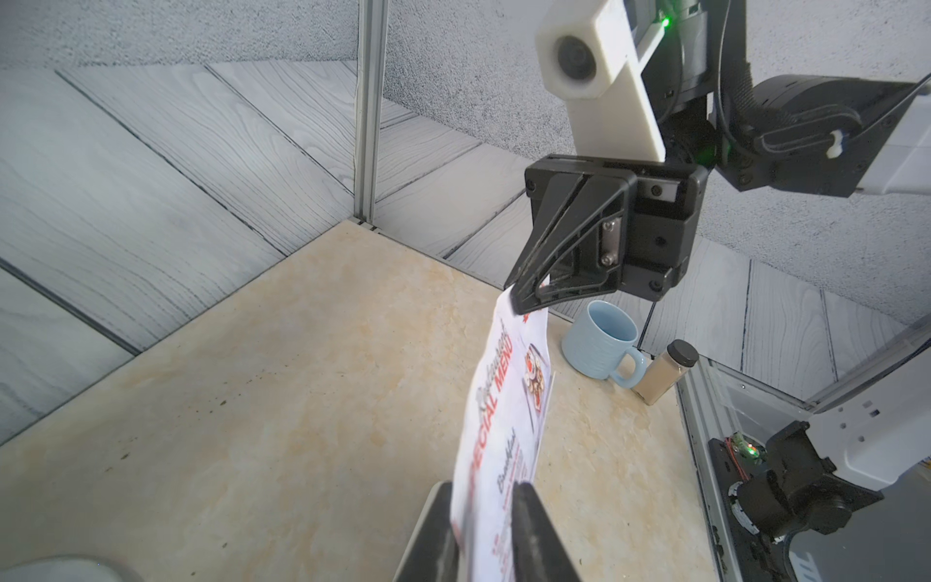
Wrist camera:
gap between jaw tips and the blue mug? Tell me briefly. From the fingertips, the distance to the blue mug comes to 438 mm.
